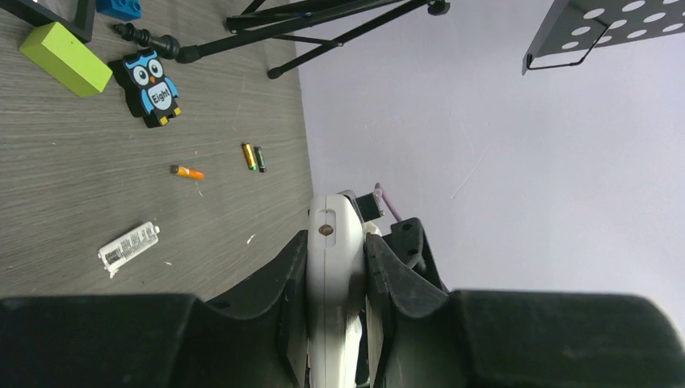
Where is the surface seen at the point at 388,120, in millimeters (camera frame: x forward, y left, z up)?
(754, -100, 160)

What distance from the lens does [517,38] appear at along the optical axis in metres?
0.666

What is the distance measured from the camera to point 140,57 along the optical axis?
0.333 metres

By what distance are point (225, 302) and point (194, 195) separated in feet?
1.248

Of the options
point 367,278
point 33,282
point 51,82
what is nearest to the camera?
point 367,278

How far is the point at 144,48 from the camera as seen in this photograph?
0.356 metres

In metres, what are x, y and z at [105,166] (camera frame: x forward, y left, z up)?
(0.313, 0.214, 0.025)

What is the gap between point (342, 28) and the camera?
74.0cm

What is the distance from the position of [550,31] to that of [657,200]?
1.458 feet

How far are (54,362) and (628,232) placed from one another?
0.889 m

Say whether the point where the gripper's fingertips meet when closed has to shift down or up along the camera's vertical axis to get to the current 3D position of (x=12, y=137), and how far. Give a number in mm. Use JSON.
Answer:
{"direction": "up", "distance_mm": 59}

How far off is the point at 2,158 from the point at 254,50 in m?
0.412

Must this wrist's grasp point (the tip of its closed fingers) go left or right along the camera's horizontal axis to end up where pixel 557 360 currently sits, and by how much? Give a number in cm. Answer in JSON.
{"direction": "right", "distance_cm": 2.2}

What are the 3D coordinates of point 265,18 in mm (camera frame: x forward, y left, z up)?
(479, 106, 243)

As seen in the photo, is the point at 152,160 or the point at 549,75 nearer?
the point at 152,160

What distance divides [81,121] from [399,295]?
329 mm

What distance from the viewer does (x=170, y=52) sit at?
0.371m

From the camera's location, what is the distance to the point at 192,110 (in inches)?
16.86

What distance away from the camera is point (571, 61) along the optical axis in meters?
0.540

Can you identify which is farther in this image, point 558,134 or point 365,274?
point 558,134

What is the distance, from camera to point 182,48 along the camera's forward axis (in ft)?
1.307

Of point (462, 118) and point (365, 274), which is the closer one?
point (365, 274)

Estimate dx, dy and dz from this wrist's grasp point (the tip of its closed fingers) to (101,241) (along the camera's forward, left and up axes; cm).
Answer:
(15.4, 20.9, -2.2)

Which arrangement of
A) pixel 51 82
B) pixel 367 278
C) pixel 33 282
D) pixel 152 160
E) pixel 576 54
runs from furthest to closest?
pixel 576 54
pixel 152 160
pixel 51 82
pixel 33 282
pixel 367 278

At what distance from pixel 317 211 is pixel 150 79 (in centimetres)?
30.9

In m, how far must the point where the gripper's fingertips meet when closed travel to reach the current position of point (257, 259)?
0.429

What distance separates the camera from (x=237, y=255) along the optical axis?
50.2 centimetres
